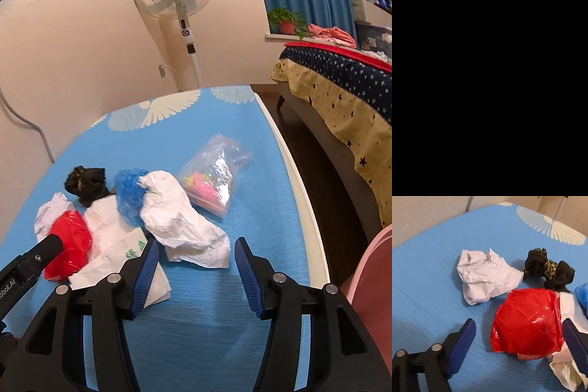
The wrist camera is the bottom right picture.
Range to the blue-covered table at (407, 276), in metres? approximately 0.16 m
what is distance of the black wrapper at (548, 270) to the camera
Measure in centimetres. approximately 16 cm
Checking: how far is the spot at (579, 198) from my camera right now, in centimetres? approximately 88 cm
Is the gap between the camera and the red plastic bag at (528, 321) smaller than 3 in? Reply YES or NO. NO
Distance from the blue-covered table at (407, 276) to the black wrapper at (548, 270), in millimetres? approximately 186 mm
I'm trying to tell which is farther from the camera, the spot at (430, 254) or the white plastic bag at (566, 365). the spot at (430, 254)
